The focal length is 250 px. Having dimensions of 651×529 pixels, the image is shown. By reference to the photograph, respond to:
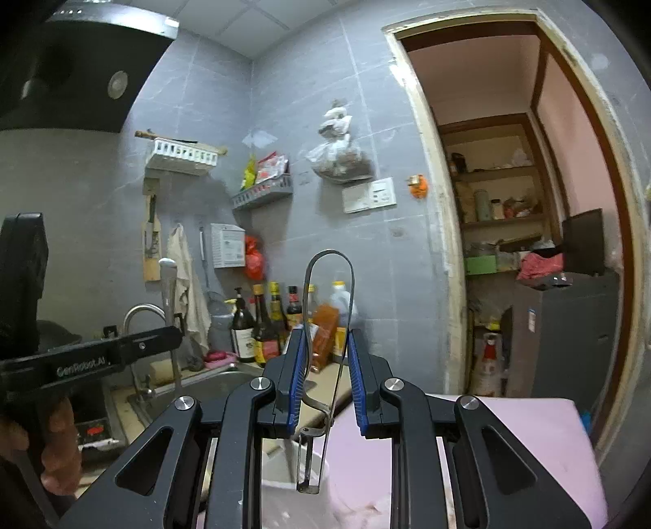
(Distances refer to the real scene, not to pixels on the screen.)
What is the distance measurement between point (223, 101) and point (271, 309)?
0.980m

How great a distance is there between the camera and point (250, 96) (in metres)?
1.044

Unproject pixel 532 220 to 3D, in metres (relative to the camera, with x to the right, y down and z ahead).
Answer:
(1.573, -0.382, 1.360)

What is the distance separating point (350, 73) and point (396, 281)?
79.6 cm

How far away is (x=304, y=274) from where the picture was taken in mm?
901

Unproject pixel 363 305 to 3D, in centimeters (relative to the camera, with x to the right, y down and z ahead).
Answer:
(12.7, 10.8, 77.8)

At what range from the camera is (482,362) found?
131.1 centimetres

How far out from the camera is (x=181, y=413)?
2.36 inches

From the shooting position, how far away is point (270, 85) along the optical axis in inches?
38.05

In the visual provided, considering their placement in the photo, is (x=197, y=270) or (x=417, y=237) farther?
(x=197, y=270)

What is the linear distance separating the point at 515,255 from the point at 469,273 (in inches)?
15.72

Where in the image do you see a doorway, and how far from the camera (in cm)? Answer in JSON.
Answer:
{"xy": [521, 228], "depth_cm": 142.2}

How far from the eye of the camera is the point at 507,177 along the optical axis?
1.469 meters

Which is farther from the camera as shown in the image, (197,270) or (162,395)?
(197,270)

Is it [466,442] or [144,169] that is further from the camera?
[144,169]

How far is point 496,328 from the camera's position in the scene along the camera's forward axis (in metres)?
1.434

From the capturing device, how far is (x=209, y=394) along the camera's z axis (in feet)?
2.174

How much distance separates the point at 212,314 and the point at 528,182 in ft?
7.371

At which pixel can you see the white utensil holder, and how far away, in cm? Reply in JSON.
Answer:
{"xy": [281, 468], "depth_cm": 20.1}

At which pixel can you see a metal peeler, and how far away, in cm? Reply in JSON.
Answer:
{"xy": [330, 309], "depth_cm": 74.2}
